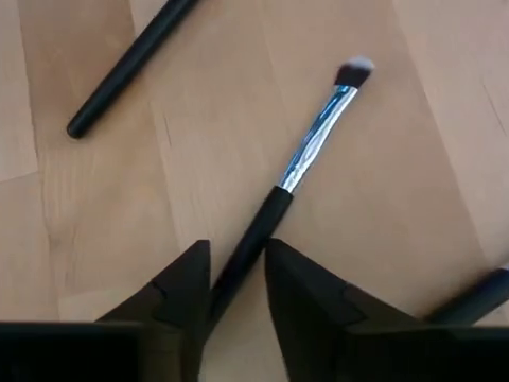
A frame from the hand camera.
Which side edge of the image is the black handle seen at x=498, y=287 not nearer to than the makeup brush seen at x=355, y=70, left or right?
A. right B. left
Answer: B
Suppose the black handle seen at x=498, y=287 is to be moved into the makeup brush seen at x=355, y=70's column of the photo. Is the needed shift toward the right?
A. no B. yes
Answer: A
